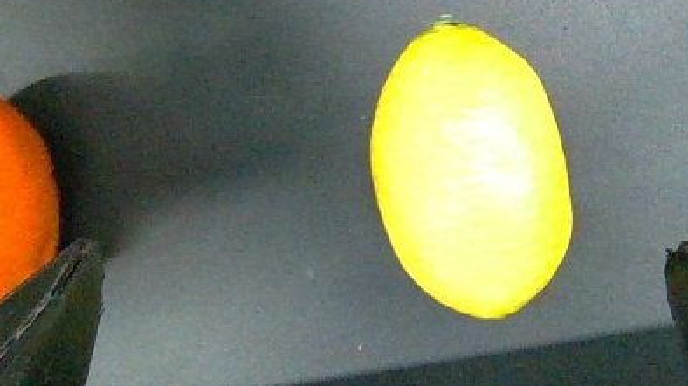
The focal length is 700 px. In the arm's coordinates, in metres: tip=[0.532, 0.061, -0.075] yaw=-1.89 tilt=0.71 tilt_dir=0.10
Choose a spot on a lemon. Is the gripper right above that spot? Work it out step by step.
Lemon: pixel (474, 168)
Where the gripper would land: (455, 235)
Offset right in the picture ~ 0.005 m
Offset up in the picture ~ 0.017 m
Picture right, in the arm's axes = (cos(yaw), sin(yaw)) = (cos(-1.89), sin(-1.89)) = (-0.314, -0.949)
Picture up, in the arm's axes = (-sin(yaw), cos(yaw)) = (0.949, -0.314)
Move = offset right * picture right + offset up * picture up = 0.005 * (-0.314, -0.949) + 0.017 * (0.949, -0.314) = (0.015, -0.010) m
Goal = tip + move = (0.532, 0.061) + (0.015, -0.010) = (0.547, 0.051) m
Distance to move = sqrt(0.015**2 + (-0.010)**2) = 0.018 m
Lined up (within 0.02 m)? 0.018 < 0.02, so yes
